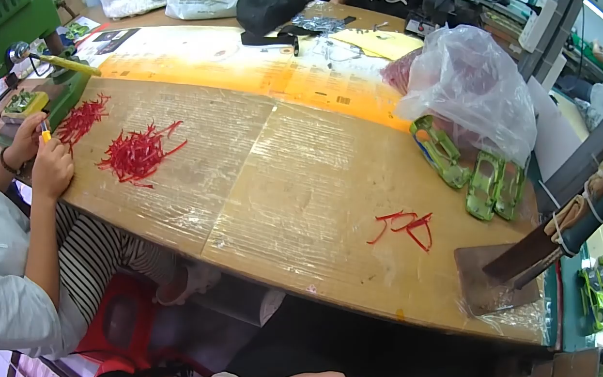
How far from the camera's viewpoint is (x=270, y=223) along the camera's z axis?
1.293 feet

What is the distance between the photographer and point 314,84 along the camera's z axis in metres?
0.561

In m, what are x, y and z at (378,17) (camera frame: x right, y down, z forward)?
(0.233, -0.534, 0.794)

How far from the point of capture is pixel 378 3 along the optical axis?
0.989m

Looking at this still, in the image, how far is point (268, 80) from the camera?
0.566 metres

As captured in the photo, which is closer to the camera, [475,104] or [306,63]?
[475,104]

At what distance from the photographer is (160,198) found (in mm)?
409

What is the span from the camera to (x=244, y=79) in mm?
567

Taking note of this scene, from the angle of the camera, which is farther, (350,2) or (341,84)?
(350,2)

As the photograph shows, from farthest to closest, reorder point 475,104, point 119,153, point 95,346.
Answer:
point 95,346, point 119,153, point 475,104

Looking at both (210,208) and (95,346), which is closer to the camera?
(210,208)

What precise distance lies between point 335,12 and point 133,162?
28.20 inches

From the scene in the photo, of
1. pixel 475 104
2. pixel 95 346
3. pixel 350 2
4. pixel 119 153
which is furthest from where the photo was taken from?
pixel 350 2

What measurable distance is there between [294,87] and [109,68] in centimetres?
51.0

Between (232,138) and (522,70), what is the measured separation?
2.319 ft

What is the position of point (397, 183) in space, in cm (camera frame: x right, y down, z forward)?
(14.6, -0.9, 44.1)

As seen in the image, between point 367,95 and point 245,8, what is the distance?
41.0 cm

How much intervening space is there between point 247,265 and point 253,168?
0.150 m

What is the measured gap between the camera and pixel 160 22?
30.38 inches

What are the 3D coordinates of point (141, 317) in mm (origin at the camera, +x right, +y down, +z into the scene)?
(-593, 459, 904)

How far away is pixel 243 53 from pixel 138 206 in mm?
418

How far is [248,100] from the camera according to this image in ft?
1.728

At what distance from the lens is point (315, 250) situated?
0.374 m
